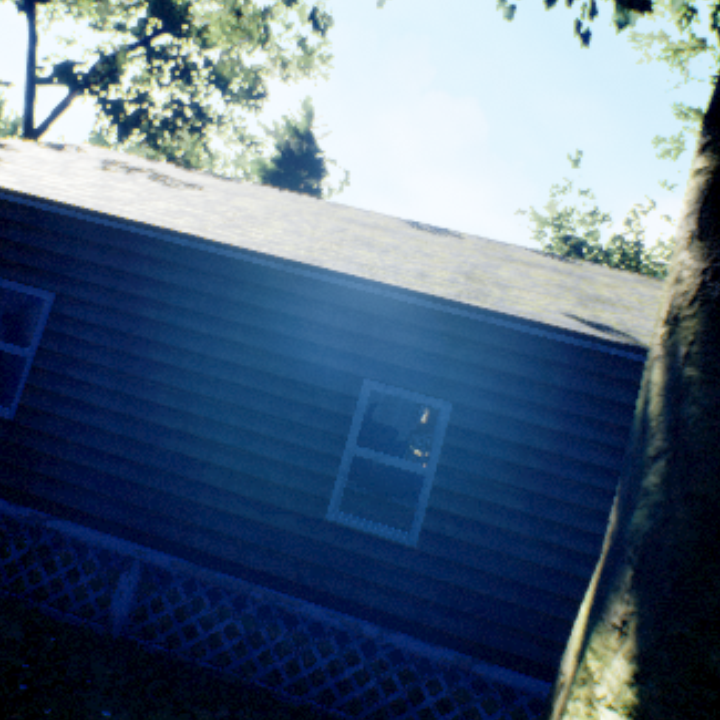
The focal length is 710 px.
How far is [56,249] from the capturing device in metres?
8.79

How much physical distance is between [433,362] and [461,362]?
322 mm

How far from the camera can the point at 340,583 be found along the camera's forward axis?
8.00 meters

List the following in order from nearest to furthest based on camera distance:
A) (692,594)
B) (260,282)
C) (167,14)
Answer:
1. (692,594)
2. (260,282)
3. (167,14)

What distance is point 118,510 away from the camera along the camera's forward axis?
8.41 meters

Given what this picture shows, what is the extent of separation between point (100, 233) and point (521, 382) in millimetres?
5389

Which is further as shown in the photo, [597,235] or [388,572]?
[597,235]

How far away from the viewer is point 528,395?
25.8 ft

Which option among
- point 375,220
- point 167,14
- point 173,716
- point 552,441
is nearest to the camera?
point 173,716

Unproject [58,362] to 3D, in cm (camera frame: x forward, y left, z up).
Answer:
(866, 364, 0)

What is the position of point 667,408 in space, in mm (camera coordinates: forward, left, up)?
(1678, -725, -110)

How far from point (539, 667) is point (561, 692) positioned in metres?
6.37

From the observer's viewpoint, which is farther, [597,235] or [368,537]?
[597,235]

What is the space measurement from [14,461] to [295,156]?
1104 inches

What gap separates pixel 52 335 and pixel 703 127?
328 inches

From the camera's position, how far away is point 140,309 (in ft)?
28.1

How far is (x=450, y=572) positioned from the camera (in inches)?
309

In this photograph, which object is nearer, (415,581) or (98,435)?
(415,581)

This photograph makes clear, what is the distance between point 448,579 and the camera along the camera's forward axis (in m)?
7.84

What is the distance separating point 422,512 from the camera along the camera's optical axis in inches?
312

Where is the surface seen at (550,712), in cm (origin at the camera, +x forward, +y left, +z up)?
(194, -50, -90)

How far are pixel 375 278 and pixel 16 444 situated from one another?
491 centimetres

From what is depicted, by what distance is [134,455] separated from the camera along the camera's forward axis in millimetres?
8438
